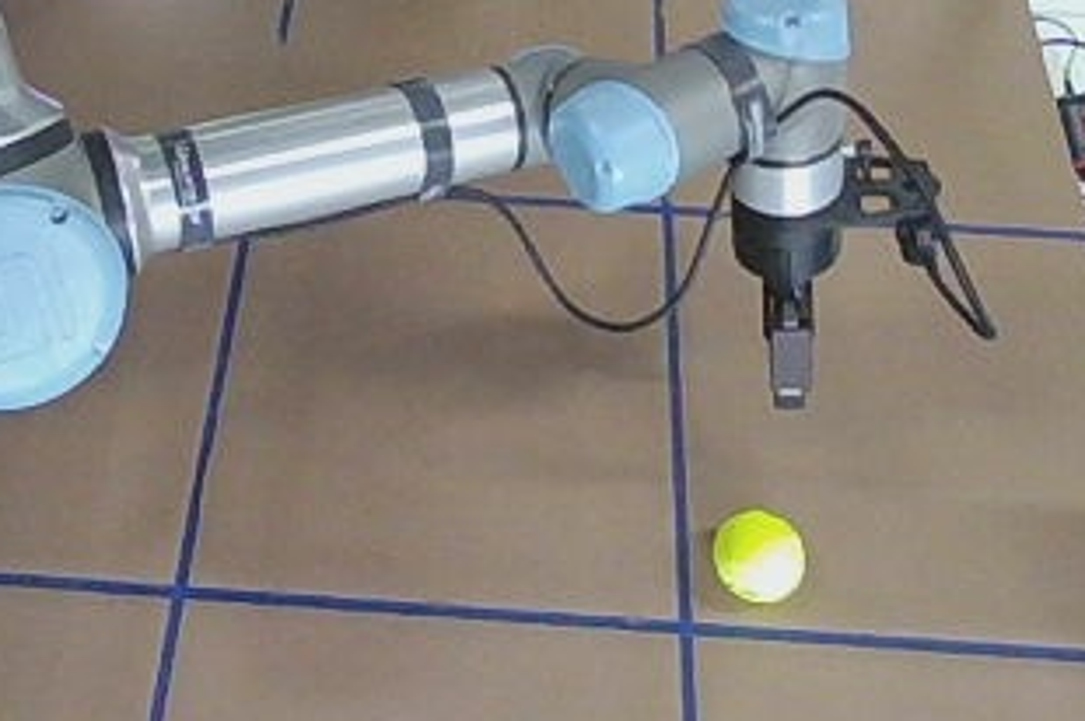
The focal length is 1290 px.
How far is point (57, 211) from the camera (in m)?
0.61
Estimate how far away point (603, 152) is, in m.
0.76
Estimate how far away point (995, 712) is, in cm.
97.0
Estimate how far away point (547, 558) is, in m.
1.04
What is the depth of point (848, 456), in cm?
108.9
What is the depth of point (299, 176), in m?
0.82
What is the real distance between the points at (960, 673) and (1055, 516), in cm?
16.8
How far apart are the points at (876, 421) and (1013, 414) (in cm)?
11.8
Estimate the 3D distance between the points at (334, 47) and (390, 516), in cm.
53.0
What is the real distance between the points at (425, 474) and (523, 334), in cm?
16.0
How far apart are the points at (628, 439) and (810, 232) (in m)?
0.30
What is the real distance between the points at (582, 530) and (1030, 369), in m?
0.43
